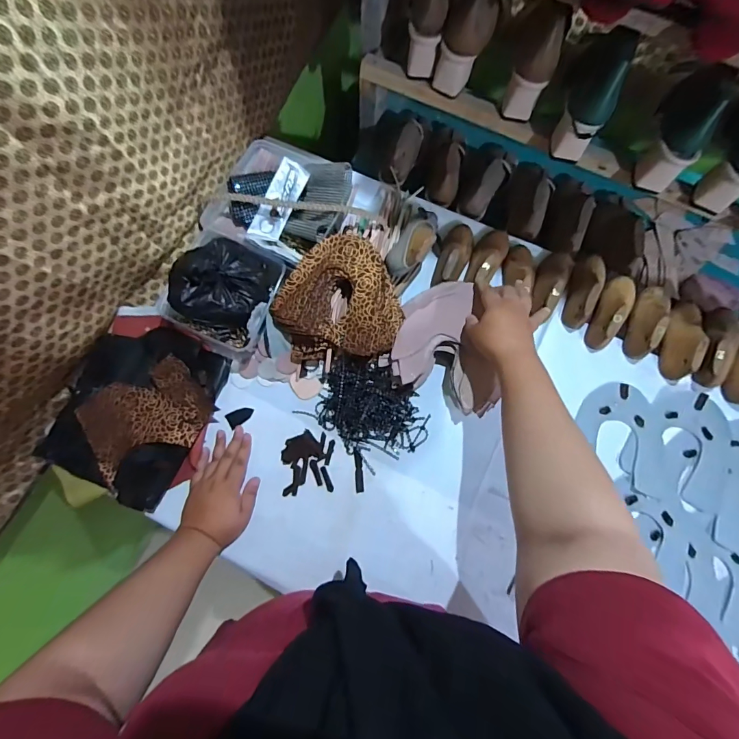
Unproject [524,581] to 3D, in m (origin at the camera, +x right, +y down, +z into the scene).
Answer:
(0.146, 0.201, 0.377)

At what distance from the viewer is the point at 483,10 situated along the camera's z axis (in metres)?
0.542

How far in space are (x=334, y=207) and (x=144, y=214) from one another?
0.289m

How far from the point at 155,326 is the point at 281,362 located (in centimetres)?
22.7

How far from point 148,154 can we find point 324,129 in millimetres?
707

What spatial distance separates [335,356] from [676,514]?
1.866 feet

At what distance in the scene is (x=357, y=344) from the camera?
1.936 ft

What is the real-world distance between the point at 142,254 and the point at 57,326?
167 mm

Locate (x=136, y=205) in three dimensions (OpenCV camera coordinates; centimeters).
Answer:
(-33.4, -23.3, 53.5)

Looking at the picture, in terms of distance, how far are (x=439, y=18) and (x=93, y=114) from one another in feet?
1.612

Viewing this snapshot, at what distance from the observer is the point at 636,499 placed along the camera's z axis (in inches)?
24.13

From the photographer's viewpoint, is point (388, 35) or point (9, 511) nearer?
point (9, 511)

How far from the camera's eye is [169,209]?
596mm

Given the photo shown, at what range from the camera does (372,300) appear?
586mm

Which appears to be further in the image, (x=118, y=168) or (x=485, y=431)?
(x=485, y=431)

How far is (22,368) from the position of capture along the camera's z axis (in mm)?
497

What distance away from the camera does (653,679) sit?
24.5 centimetres

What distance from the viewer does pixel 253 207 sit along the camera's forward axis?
2.087 feet

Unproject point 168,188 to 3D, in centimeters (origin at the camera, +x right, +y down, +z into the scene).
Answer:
(-30.7, -27.6, 57.2)

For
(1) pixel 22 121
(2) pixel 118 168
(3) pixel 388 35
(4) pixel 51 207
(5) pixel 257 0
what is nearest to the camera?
(1) pixel 22 121

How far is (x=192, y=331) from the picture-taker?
0.599 meters

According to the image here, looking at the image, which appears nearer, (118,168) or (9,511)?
(118,168)

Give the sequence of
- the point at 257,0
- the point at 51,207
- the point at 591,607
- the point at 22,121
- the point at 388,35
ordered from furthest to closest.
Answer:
the point at 388,35, the point at 257,0, the point at 51,207, the point at 22,121, the point at 591,607
